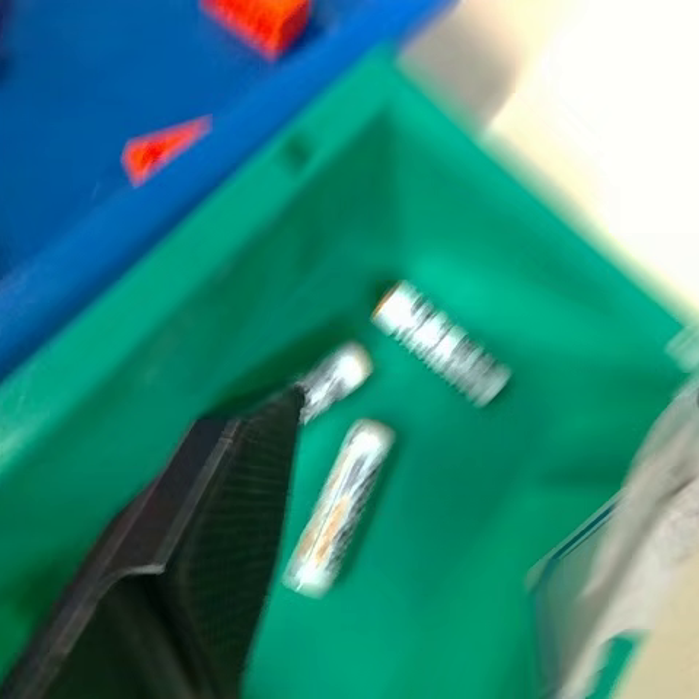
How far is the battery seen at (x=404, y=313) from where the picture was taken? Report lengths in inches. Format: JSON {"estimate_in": 7.5}
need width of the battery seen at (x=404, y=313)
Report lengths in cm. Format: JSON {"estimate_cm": 1.6}
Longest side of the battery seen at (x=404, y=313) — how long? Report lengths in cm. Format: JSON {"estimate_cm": 5.0}
